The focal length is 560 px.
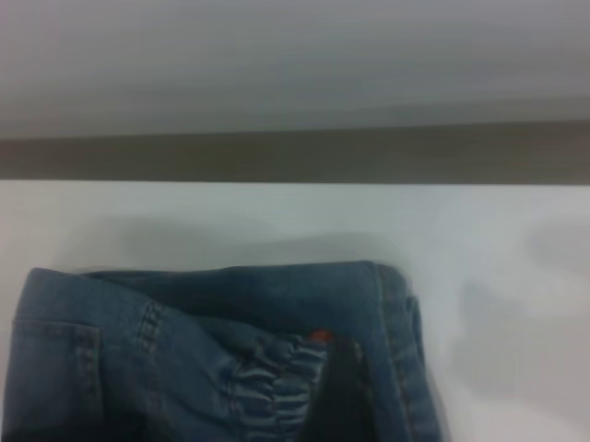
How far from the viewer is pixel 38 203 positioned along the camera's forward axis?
452 mm

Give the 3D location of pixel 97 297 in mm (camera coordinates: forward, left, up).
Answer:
(399, 136, -51)

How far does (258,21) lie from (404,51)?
94 millimetres

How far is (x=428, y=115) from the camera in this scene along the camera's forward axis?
1.304 ft

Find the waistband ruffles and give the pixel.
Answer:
[277, 387]

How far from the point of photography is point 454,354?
34.7 cm

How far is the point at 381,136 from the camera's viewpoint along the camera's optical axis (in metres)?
0.406

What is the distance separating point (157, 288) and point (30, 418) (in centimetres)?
12.0

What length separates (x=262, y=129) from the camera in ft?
1.428

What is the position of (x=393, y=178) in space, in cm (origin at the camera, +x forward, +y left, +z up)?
(39.7, -7.3, 3.4)

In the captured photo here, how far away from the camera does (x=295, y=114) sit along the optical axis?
16.66 inches

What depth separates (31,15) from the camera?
37.0 cm

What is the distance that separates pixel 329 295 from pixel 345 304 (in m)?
0.013

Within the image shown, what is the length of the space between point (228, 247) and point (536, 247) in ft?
0.661

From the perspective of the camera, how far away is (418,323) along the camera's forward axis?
0.355 metres
